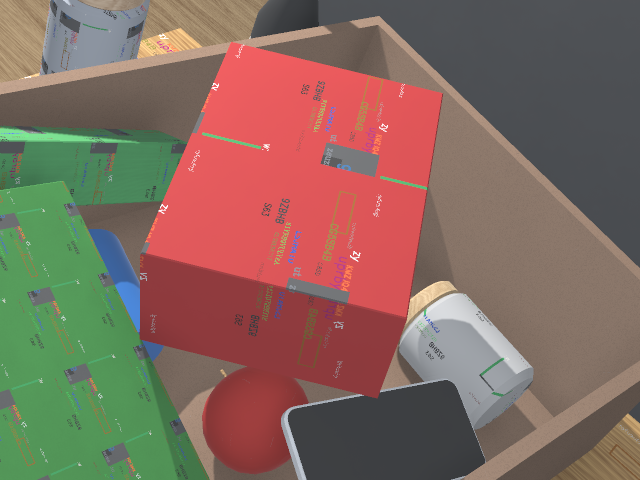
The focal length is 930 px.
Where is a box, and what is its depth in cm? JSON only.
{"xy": [293, 221], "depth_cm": 57.2}
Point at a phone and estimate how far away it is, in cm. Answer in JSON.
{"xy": [385, 435], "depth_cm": 66.5}
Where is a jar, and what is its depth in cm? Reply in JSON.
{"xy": [463, 352], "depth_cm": 74.8}
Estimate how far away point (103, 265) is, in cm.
61.5
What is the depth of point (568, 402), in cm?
80.7
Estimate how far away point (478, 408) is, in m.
0.74
